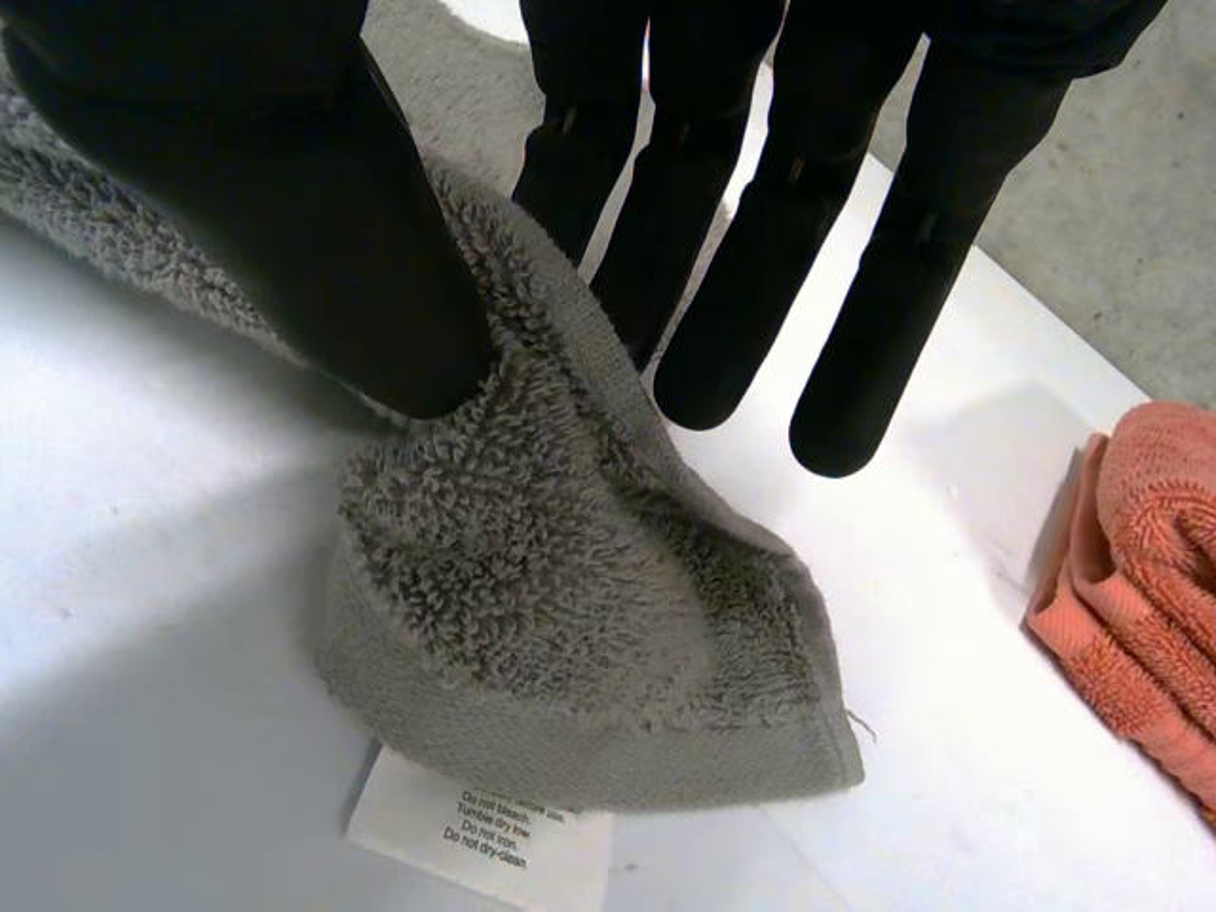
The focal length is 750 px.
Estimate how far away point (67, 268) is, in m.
0.158
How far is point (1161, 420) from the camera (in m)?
0.319
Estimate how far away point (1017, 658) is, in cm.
23.4
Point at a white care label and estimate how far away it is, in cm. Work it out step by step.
Location: (479, 823)
Endpoints: (356, 798), (607, 874)
Apparent span = √((607 − 356)² + (874 − 798)²) = 262 px
Actual span ≈ 4.7 cm
Depth = focal length × actual span / apparent span = 750 × 4.7 / 262 = 13.5 cm
